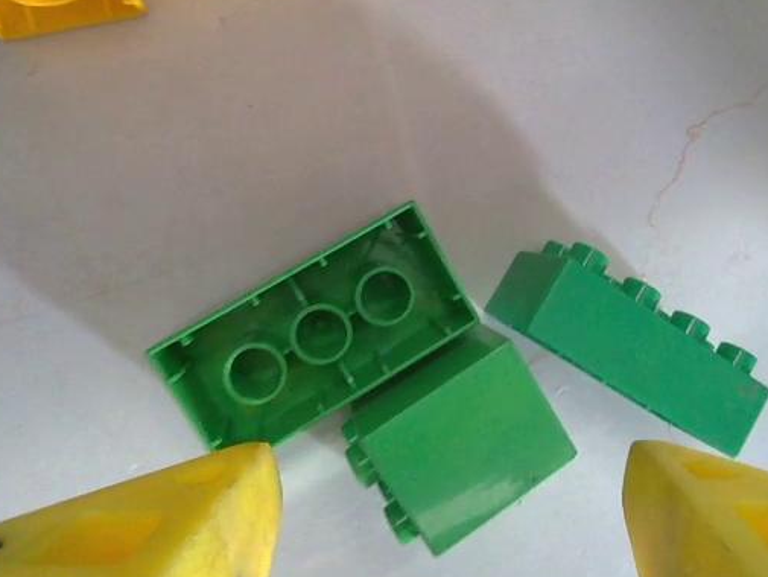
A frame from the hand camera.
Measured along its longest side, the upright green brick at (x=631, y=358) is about 7.0 cm.
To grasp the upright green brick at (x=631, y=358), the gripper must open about 2.3 cm.
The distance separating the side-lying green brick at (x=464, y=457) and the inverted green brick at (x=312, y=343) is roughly 4.1 cm.
